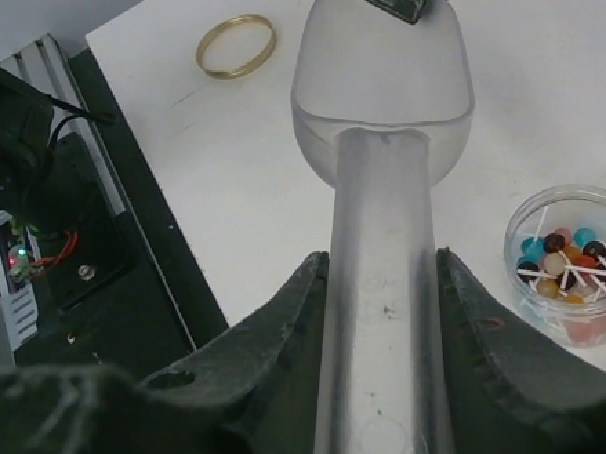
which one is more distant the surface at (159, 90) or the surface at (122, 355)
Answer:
surface at (159, 90)
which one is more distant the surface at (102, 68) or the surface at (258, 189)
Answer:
surface at (102, 68)
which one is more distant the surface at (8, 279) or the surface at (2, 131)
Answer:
surface at (8, 279)
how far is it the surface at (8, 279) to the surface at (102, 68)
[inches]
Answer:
10.3
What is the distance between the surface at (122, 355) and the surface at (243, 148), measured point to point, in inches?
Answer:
7.9
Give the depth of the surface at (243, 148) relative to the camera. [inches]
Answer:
21.7
